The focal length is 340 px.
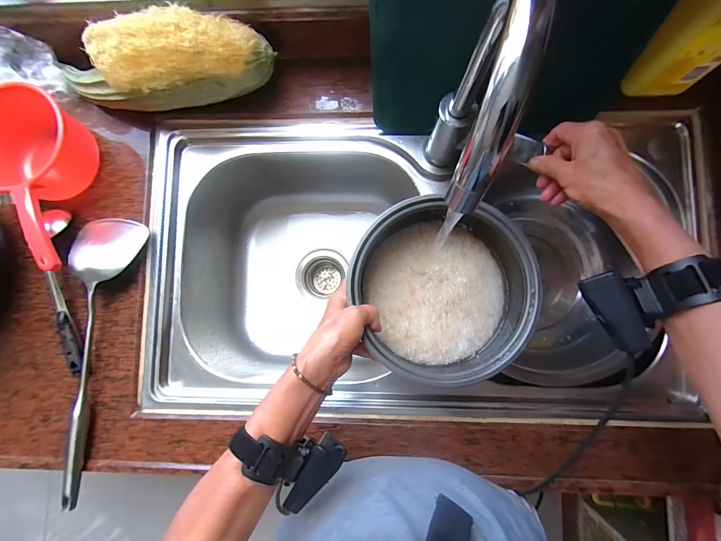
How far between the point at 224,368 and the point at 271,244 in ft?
0.91

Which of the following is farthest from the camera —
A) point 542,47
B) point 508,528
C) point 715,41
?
point 715,41

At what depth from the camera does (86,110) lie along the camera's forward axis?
0.55 meters

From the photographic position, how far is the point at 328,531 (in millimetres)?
317

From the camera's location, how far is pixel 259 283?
2.276ft

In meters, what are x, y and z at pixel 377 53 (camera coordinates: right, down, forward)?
(0.019, -0.241, 0.390)

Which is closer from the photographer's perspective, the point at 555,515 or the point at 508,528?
the point at 508,528

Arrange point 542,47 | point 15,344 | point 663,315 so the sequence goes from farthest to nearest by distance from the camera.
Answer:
point 15,344 → point 663,315 → point 542,47

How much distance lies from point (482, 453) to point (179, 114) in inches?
24.93

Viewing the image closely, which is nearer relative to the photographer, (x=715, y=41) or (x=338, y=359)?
(x=338, y=359)

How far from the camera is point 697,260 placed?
0.25 m

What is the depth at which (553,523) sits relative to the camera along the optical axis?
1.12 m

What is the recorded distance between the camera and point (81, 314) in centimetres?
49.6

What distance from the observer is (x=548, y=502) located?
3.743 ft

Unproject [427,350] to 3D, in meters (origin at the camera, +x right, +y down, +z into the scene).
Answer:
(0.084, 0.101, 0.424)

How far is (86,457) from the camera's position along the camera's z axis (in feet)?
1.51

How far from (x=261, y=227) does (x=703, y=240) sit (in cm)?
70.4

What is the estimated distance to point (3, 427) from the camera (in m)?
0.48

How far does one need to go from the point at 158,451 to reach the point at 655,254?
60.8cm

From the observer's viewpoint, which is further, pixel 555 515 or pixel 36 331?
pixel 555 515

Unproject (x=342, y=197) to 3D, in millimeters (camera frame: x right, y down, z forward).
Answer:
(-35, -143, 680)

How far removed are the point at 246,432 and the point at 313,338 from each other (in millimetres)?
100

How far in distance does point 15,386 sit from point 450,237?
2.095 ft
